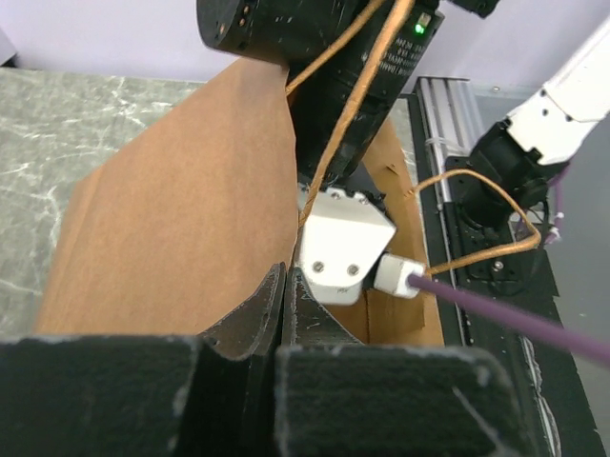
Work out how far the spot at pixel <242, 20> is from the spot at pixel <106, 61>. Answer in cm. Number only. 64.7
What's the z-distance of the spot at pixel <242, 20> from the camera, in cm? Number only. 14.6
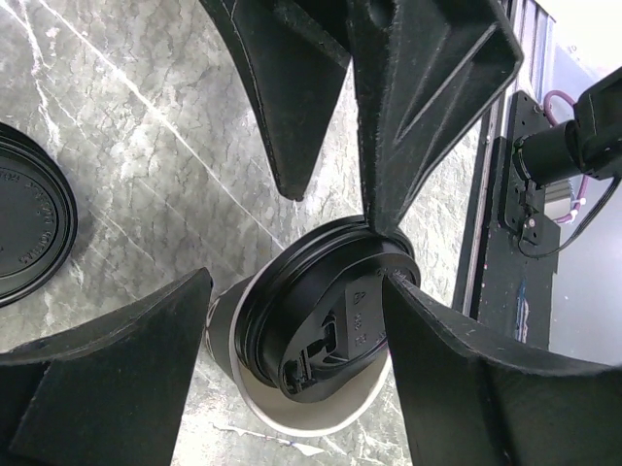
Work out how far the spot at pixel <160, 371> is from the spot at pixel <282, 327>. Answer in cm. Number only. 5.1
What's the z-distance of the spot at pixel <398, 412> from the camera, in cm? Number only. 32.0
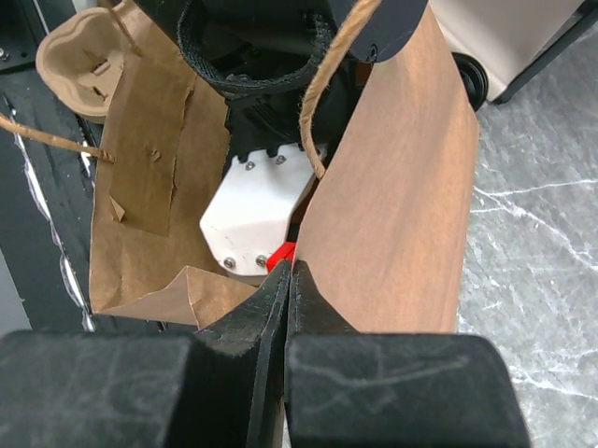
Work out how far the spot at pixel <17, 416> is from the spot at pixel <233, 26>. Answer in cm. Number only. 12.8
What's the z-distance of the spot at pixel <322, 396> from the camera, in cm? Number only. 3.1
